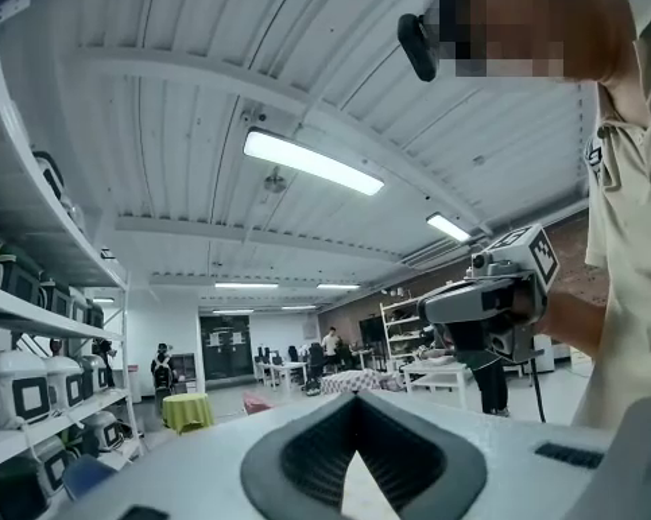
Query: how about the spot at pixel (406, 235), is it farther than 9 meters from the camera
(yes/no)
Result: no
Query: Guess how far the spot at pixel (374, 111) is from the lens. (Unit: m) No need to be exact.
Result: 1.5
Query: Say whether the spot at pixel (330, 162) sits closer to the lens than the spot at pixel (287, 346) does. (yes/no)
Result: yes
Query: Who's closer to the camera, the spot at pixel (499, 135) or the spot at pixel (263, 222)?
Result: spot at pixel (499, 135)
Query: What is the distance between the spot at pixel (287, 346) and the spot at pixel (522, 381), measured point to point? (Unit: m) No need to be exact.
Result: 5.1
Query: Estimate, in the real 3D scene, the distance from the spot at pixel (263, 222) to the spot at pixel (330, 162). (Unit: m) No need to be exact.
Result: 1.6
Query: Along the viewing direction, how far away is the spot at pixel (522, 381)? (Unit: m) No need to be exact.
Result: 2.0
